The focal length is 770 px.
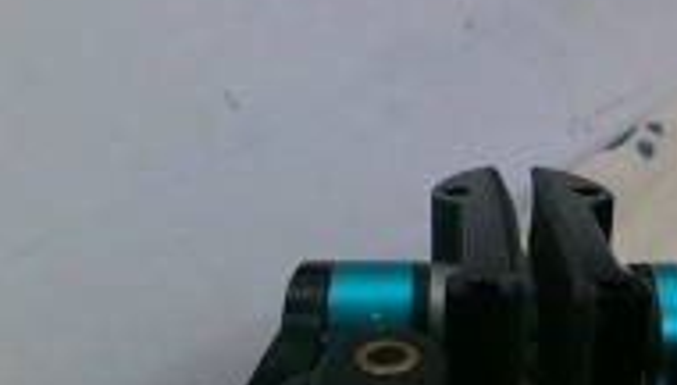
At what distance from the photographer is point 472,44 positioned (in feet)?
0.64

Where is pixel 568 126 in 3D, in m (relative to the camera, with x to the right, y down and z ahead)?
(0.056, -0.016, 0.182)

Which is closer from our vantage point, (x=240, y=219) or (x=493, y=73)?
(x=240, y=219)

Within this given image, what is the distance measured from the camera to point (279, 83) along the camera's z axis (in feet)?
0.58

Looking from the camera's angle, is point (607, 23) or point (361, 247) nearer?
point (361, 247)

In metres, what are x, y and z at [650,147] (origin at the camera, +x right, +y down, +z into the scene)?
(0.061, -0.009, 0.146)

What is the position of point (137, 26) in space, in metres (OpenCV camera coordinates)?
(-0.045, -0.038, 0.183)

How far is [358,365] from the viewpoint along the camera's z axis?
0.07m

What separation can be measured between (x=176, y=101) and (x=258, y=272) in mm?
46

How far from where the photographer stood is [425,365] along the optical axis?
0.224ft

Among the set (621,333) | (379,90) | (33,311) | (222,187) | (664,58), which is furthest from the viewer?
(664,58)

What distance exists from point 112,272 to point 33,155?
0.104 feet

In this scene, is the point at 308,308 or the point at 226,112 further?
the point at 226,112

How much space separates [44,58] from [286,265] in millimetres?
72

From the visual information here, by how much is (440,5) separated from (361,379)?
0.15 meters

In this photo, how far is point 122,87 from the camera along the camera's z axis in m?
0.17

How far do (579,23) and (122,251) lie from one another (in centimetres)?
13.4

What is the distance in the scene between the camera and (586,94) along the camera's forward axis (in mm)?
190

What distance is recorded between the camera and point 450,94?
0.601ft

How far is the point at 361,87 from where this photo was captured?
7.13 inches

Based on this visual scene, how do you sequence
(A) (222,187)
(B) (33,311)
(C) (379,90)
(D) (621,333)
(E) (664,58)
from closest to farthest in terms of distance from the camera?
(D) (621,333) → (B) (33,311) → (A) (222,187) → (C) (379,90) → (E) (664,58)

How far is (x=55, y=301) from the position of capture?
0.461 ft
